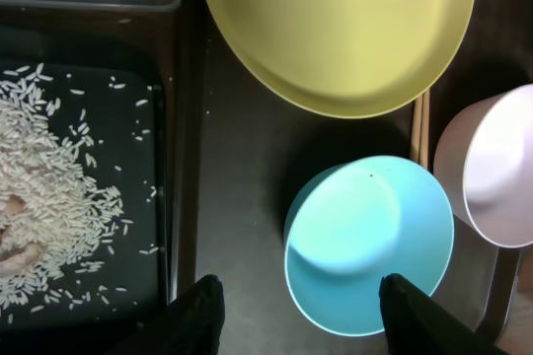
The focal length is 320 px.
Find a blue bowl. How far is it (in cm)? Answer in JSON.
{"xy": [366, 237], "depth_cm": 25.2}
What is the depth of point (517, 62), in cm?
26.8
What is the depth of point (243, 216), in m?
0.220
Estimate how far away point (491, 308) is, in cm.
30.4
